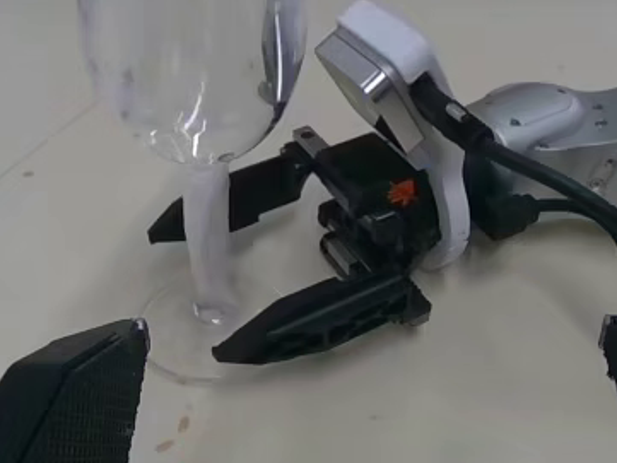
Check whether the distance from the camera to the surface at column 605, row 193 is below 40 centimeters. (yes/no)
Yes.
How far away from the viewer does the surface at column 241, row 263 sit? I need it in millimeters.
~320 millimeters.
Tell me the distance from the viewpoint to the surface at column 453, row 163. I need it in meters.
~0.259 meters.
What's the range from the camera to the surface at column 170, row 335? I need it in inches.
~11.1 inches.
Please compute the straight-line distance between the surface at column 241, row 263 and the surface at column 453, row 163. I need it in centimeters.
~11.4 centimeters.
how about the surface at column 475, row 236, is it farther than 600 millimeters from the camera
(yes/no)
No.
